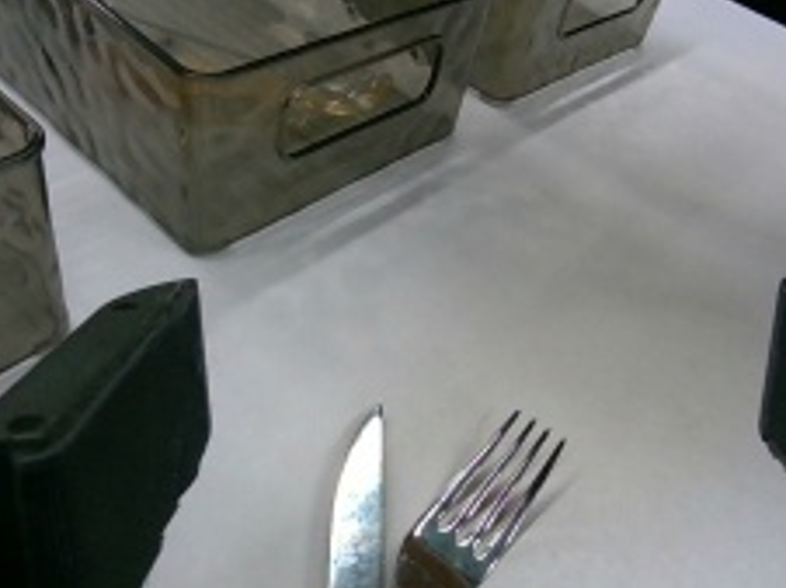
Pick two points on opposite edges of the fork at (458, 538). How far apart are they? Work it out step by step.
Real size ≈ 2.4 cm
Endpoints: (424, 511), (492, 565)
Size in pixels = √((492 - 424)² + (565 - 511)²) = 87 px
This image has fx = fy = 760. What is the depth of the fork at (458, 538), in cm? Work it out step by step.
Distance = focal length × real size / size in pixels = 760 × 2.4 / 87 = 21.0 cm
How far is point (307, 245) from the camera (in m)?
0.290
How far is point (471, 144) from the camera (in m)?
0.360
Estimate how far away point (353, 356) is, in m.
0.256
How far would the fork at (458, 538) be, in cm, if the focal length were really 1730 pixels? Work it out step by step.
Distance = focal length × real size / size in pixels = 1730 × 2.4 / 87 = 47.7 cm
